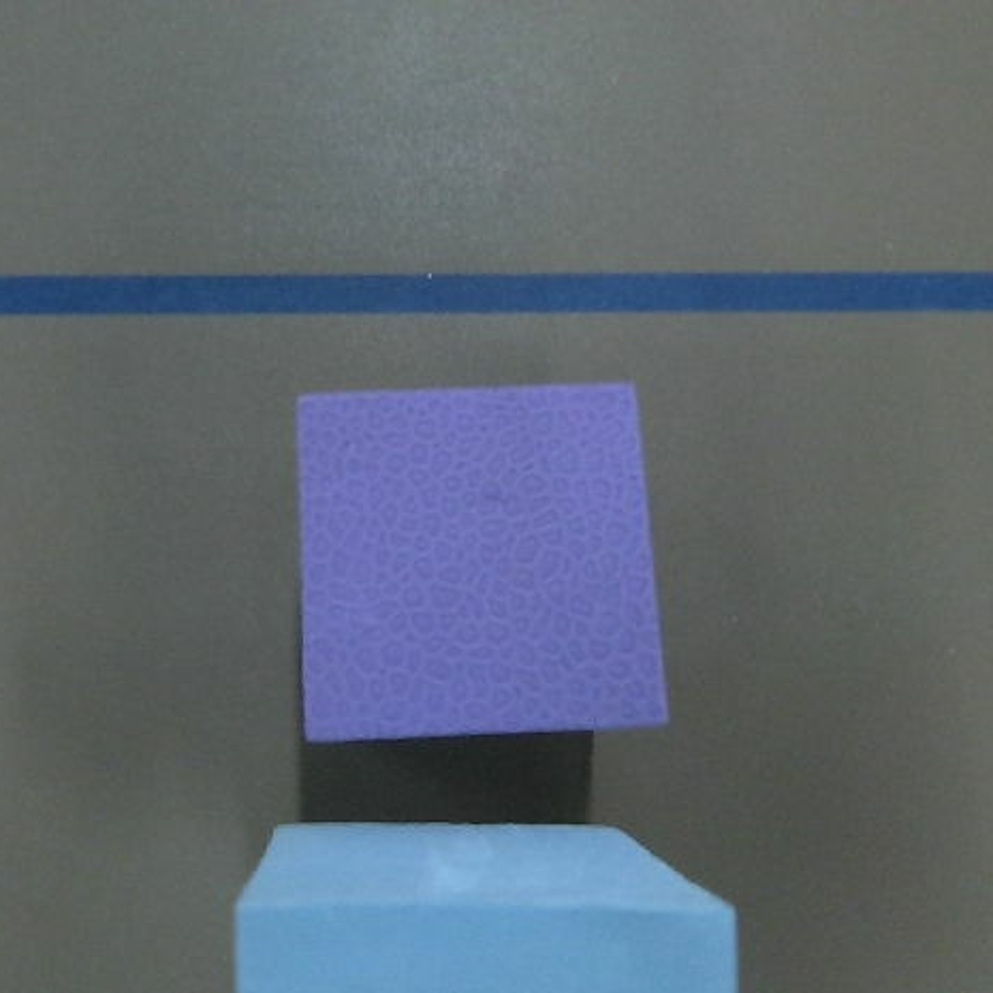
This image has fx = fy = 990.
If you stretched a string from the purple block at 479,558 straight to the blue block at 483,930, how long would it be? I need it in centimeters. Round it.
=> 6 centimeters
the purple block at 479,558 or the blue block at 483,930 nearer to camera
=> the blue block
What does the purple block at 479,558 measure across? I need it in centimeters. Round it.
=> 6 centimeters
